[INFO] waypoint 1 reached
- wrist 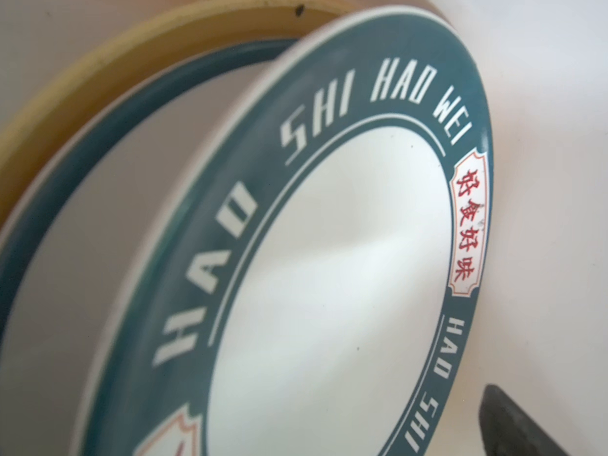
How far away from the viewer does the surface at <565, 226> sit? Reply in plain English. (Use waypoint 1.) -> I'd estimate 138 millimetres.
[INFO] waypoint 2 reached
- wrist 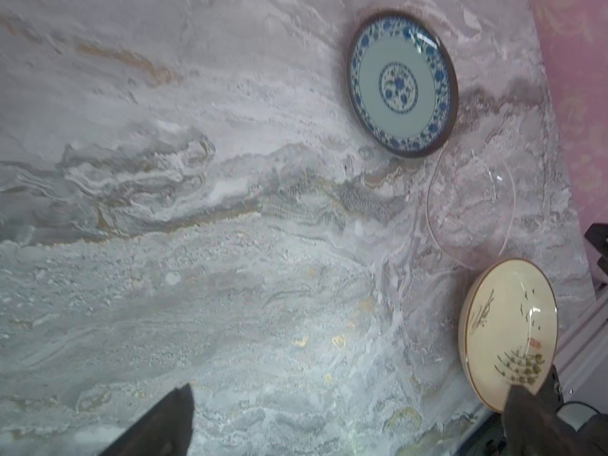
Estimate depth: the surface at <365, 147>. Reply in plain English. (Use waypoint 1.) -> Somewhere near 102 millimetres.
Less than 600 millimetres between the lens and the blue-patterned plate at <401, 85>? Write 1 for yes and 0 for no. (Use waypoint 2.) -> 1
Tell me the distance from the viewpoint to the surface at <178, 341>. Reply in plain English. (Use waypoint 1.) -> About 69 millimetres from the camera.
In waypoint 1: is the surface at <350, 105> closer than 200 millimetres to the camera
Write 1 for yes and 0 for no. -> 1
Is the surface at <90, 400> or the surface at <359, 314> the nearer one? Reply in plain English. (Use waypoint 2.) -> That would be the surface at <90, 400>.
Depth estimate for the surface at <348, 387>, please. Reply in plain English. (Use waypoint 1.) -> Roughly 136 millimetres.
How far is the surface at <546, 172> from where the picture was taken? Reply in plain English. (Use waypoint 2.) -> Estimated at 454 millimetres.
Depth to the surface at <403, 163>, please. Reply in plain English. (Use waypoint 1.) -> Its depth is about 118 millimetres.
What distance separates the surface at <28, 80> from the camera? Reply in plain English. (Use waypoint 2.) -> 256 millimetres or so.
